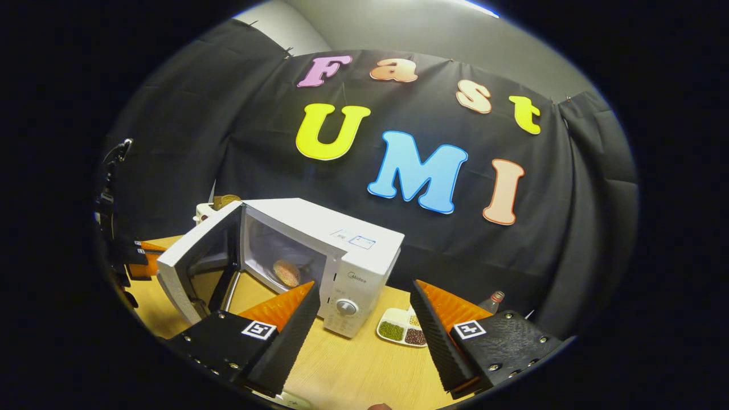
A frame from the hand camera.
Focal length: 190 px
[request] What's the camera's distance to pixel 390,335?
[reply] 338mm.
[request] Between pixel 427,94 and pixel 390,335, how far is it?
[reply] 999mm.
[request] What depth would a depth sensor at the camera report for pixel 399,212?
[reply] 682mm.
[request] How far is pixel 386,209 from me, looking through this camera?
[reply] 696mm.
